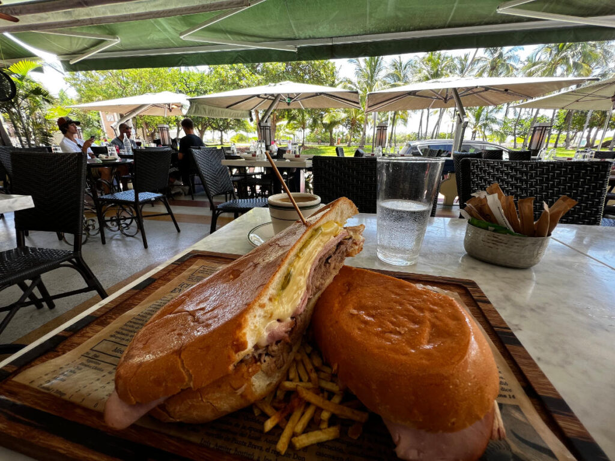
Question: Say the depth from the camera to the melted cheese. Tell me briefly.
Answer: Its depth is about 161 millimeters.

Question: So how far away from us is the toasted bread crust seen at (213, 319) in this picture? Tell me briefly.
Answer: 143 millimeters or so.

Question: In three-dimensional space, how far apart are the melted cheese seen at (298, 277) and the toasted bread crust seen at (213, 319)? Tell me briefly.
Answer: ~46 millimeters

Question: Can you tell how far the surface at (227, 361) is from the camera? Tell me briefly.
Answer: 130 millimeters from the camera.

